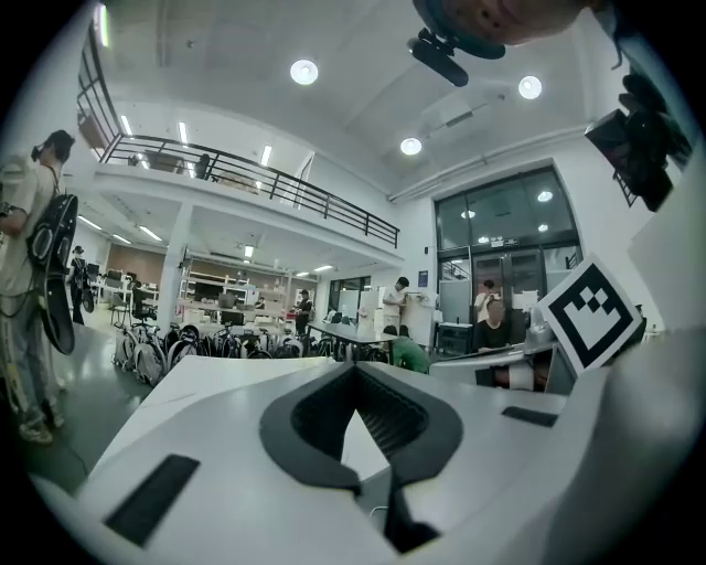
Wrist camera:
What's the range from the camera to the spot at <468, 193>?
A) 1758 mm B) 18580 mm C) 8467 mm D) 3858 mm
D)
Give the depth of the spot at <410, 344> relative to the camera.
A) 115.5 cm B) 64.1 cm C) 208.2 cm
C)
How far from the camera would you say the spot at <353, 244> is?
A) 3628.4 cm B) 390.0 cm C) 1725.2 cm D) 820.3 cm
B)
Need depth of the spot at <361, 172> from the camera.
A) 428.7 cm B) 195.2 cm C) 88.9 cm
A)
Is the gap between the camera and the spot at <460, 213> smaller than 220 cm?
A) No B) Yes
A)
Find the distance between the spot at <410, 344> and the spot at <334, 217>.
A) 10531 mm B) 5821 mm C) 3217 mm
C)
